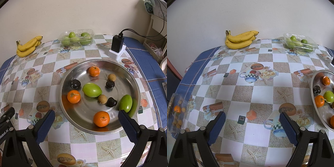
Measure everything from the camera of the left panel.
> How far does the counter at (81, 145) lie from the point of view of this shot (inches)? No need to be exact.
It's about 6 inches away.
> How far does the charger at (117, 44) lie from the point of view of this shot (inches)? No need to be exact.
It's about 10 inches away.
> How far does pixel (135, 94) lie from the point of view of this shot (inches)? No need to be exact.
It's about 8 inches away.
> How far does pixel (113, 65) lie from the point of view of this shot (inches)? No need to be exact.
It's about 10 inches away.
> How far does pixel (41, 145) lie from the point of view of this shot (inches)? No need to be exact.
It's about 6 inches away.
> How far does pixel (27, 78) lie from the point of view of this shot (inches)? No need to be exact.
It's about 12 inches away.
